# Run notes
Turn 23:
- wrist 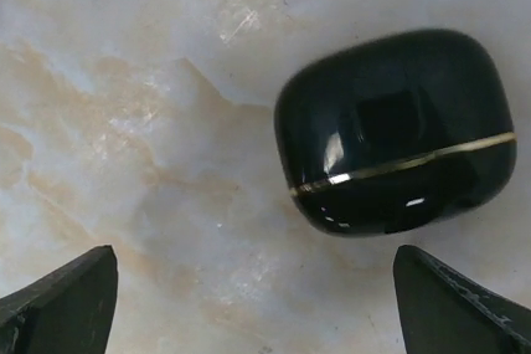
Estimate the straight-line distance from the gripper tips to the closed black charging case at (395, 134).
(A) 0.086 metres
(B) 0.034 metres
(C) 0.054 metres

C

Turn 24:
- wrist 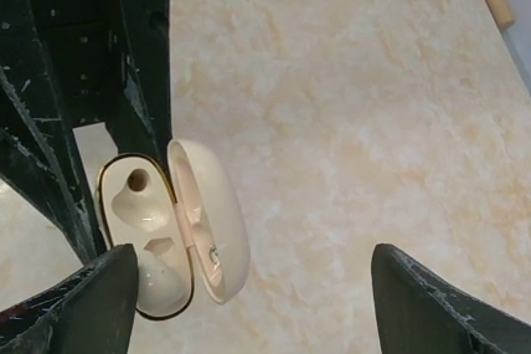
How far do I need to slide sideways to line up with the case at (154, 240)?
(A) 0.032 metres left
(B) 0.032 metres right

A

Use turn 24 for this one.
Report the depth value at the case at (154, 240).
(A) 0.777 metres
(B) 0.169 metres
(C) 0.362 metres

B

